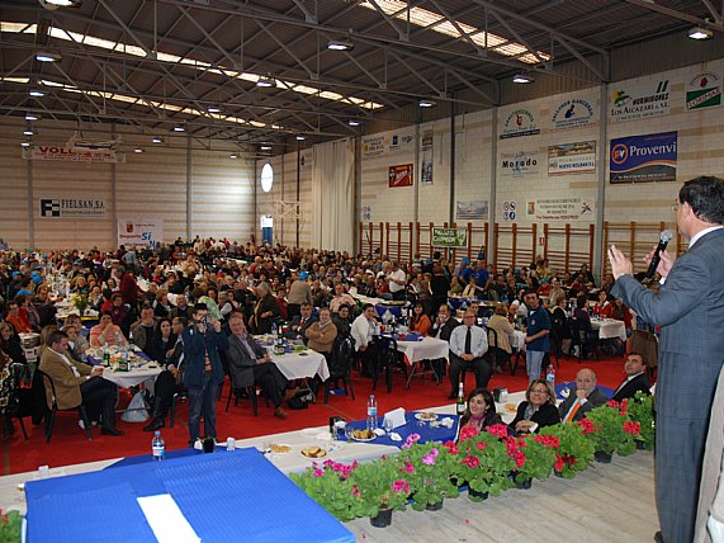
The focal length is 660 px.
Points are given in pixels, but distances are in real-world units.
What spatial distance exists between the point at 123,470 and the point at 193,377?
4.81 metres

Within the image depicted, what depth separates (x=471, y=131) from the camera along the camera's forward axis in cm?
1979

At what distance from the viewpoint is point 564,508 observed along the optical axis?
3.87 m

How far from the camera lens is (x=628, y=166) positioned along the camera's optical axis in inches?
596

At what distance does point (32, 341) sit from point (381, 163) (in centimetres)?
1694

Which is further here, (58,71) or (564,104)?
(58,71)

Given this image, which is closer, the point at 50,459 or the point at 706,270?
the point at 706,270

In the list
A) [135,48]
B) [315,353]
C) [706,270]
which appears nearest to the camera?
[706,270]

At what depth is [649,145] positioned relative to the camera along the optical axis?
14.6 m

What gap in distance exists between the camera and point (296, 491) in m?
1.83

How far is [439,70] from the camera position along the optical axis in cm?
1861

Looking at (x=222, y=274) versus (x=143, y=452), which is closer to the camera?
(x=143, y=452)

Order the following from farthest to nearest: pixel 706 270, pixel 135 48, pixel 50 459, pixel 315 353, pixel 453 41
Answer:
1. pixel 135 48
2. pixel 453 41
3. pixel 315 353
4. pixel 50 459
5. pixel 706 270

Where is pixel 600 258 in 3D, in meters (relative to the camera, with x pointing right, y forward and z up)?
(5.72, 15.89, 0.32)

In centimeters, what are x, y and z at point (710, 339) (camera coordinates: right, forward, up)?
(121, 231, -24)

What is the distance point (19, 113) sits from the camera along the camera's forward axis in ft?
90.3

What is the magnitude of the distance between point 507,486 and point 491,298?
10.3 meters

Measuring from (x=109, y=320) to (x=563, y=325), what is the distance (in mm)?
7073

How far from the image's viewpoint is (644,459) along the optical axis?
4780 millimetres

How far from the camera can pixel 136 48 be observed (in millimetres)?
18445

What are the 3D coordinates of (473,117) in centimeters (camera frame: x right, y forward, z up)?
(332, 1965, 458)

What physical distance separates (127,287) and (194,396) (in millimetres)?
5861

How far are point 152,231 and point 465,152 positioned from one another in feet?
54.8
